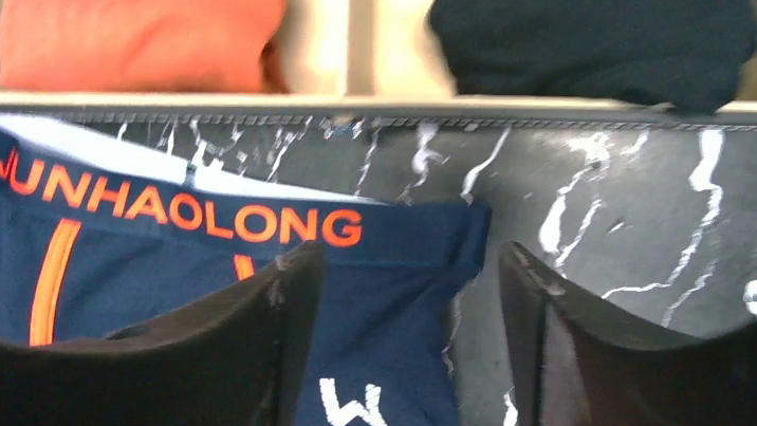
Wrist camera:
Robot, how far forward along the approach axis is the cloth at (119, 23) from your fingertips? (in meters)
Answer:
0.074
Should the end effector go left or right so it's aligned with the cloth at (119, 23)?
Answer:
left
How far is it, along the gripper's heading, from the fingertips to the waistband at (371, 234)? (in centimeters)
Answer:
4.6
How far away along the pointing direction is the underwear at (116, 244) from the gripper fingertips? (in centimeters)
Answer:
5.0
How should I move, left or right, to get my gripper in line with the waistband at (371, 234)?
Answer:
left
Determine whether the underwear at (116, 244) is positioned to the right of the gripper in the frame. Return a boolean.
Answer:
False
